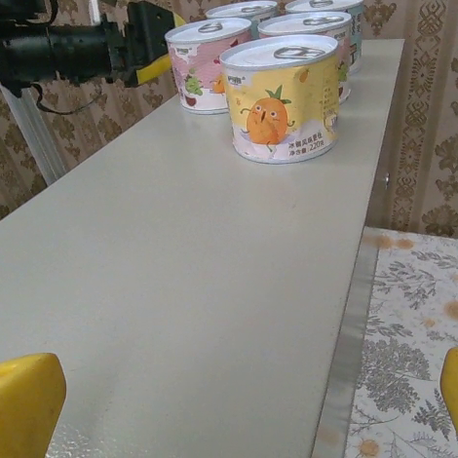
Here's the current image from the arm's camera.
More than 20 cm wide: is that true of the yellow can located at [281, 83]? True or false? false
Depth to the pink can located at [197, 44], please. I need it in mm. 298
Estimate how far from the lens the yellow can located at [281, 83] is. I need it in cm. 21.7
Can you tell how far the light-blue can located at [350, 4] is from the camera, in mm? 337
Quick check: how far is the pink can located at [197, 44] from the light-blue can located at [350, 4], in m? 0.147
